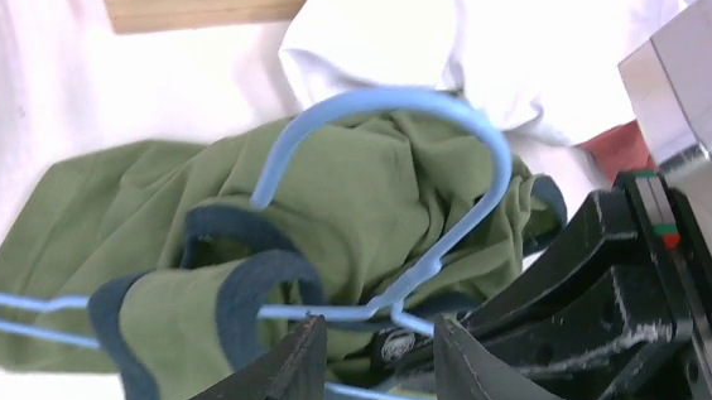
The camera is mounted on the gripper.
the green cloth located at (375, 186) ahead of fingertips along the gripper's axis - 14 cm
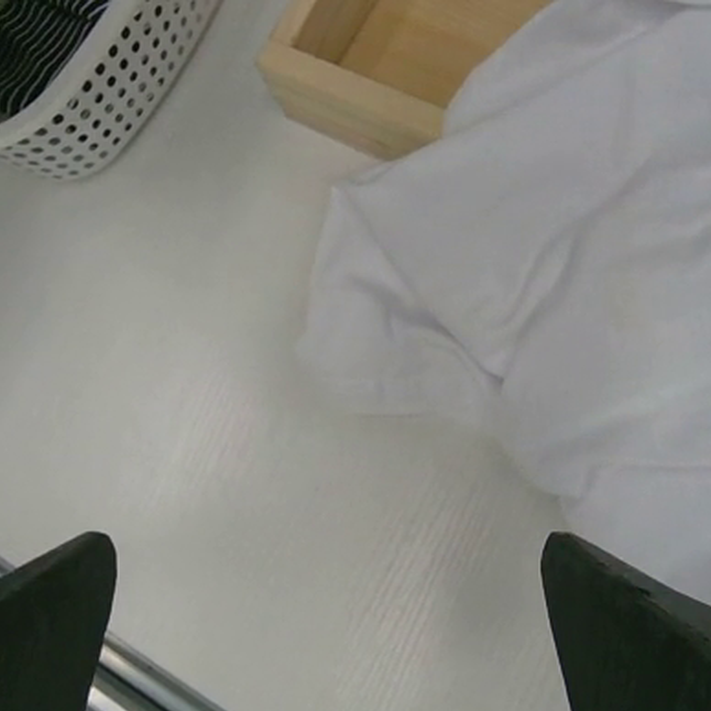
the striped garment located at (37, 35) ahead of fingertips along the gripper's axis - 39 cm
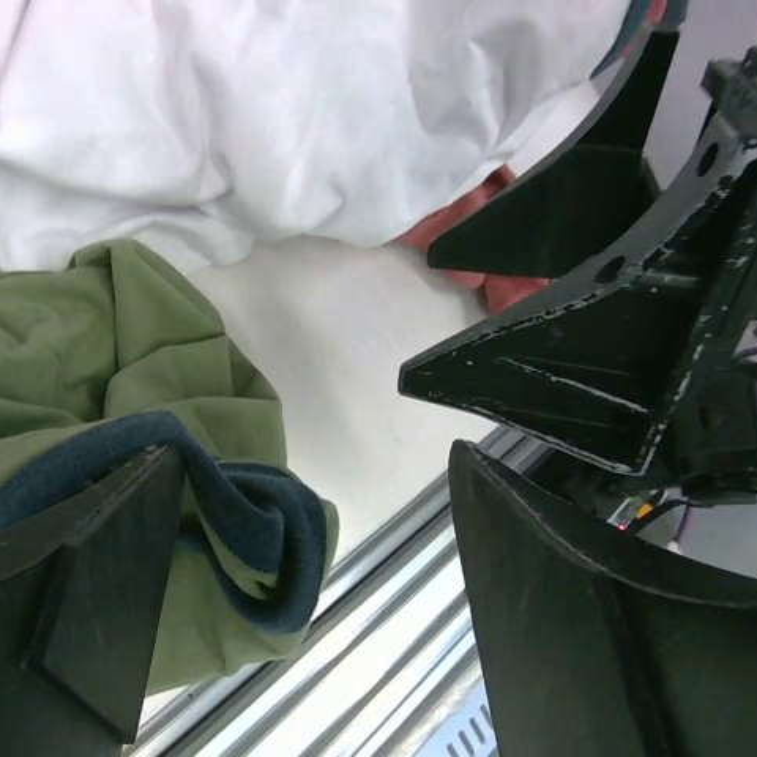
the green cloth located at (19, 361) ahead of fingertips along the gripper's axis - 7 cm
